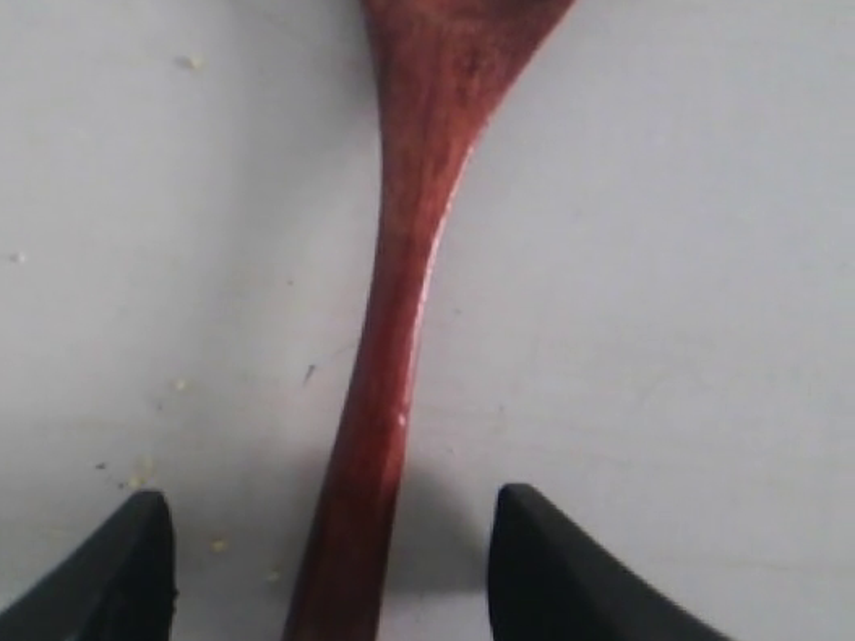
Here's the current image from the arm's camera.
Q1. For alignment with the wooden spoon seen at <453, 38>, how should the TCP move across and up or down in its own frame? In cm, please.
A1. 1.7 cm right, then 7.1 cm up

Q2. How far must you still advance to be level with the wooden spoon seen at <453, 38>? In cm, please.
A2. 1.5 cm

